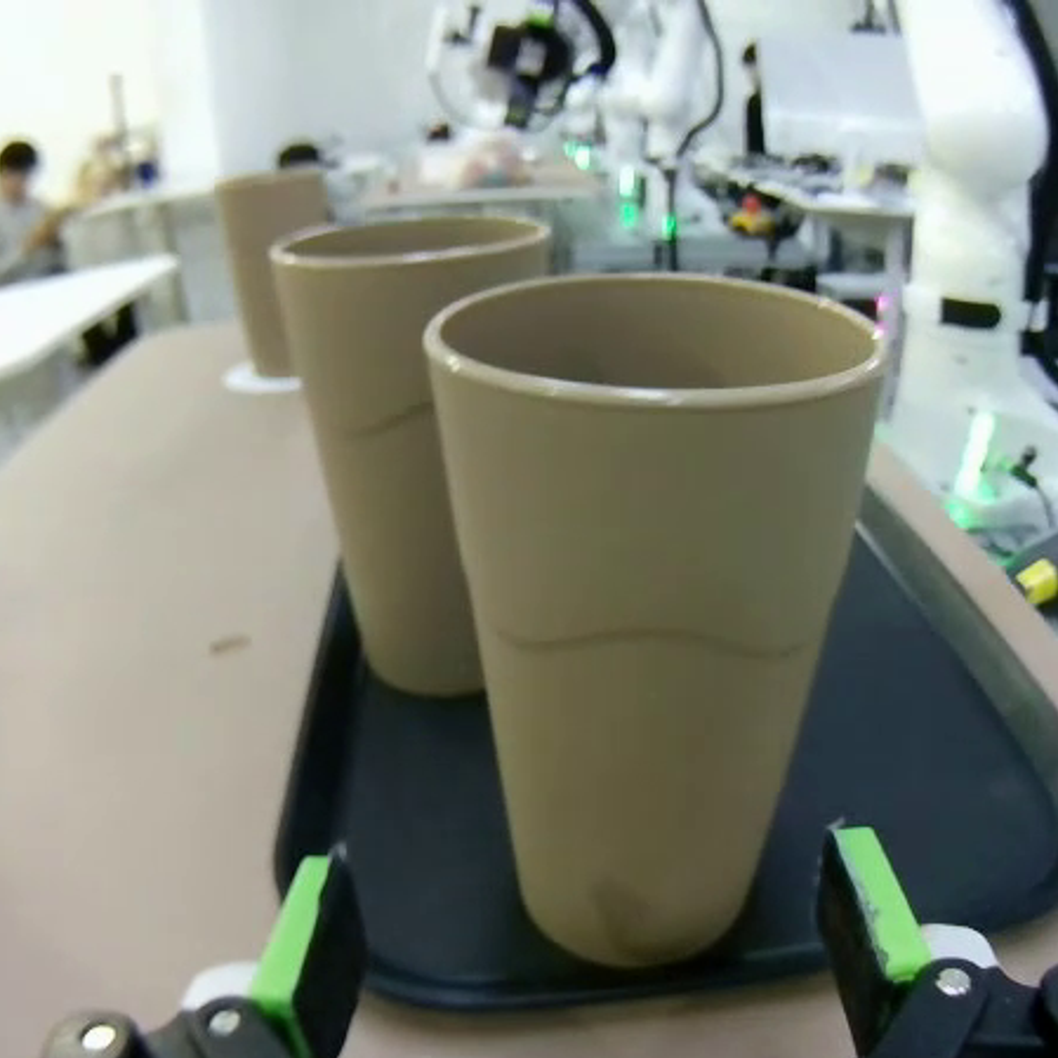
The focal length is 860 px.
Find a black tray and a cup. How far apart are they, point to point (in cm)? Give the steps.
Black tray: pixel (990, 818), depth ≈ 23.5 cm
Cup: pixel (361, 288), depth ≈ 22.0 cm
Gap across the image ≈ 24.6 cm
Depth gap = 23.5 − 22.0 = 1.5 cm
Straight-line distance = √(gap across the image² + depth gap²) = √(24.6² + 1.5²) = 24.6 cm
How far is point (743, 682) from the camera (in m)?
0.148
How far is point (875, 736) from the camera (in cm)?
27.2
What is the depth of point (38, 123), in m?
3.299
